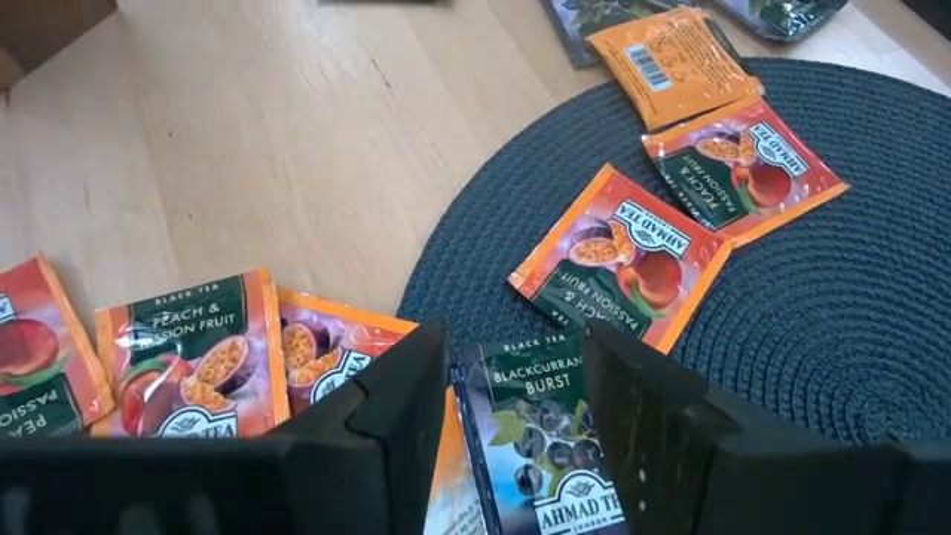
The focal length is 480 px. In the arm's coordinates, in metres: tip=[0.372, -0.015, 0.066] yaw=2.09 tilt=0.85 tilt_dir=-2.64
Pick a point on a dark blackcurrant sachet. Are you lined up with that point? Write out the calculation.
Dark blackcurrant sachet: at (529, 409)
Going straight down, the gripper lands at: (499, 405)
Gap right in the picture: about 0.011 m
Gap up in the picture: about -0.001 m
Picture right, in the arm's axes = (cos(yaw), sin(yaw)) = (cos(2.09), sin(2.09)) = (-0.496, 0.868)
Picture up, in the arm's axes = (-sin(yaw), cos(yaw)) = (-0.868, -0.496)
Move = gap right * picture right + gap up * picture up = 0.011 * (-0.496, 0.868) + (-0.001) * (-0.868, -0.496) = (-0.005, 0.010) m
Target = tip + move = (0.372, -0.015) + (-0.005, 0.010) = (0.367, -0.005) m
Length of the move = sqrt((-0.005)^2 + 0.010^2) = 0.011 m
Lined up (within 0.02 m)? 0.011 < 0.02, so yes
